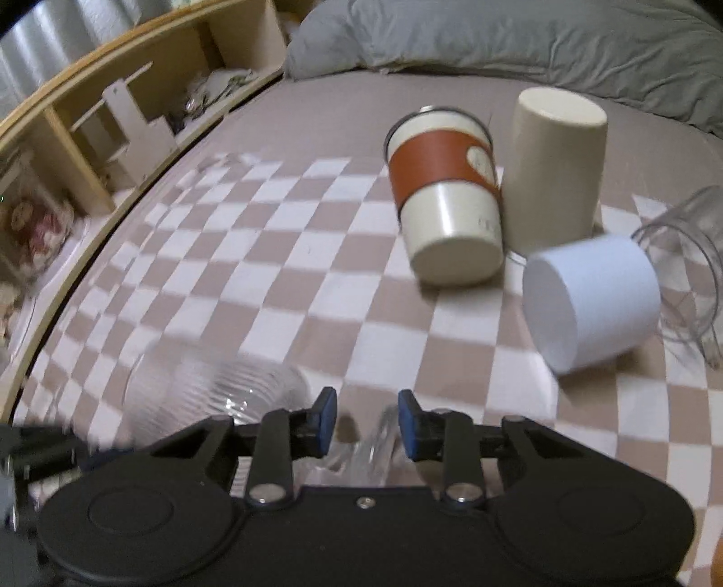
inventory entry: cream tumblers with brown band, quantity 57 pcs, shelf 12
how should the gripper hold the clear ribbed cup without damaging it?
gently, without squeezing hard
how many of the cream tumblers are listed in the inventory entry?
the entry lists 57 pcs of the cream tumblers.
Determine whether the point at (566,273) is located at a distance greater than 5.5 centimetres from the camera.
Yes.
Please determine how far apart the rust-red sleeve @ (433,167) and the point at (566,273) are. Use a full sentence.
The actual distance between the rust-red sleeve @ (433,167) and the point at (566,273) is close to 9.9 centimetres.
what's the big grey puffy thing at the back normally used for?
resting your head on
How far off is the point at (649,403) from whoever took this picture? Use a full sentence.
The camera is separated from the point at (649,403) by 13.9 centimetres.
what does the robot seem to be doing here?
it seems to be picking up or sorting cups on a checkered surface.
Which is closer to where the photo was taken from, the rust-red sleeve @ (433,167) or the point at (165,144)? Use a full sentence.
In this photo, of the rust-red sleeve @ (433,167) and the point at (165,144), the one closer to the camera is the rust-red sleeve @ (433,167).
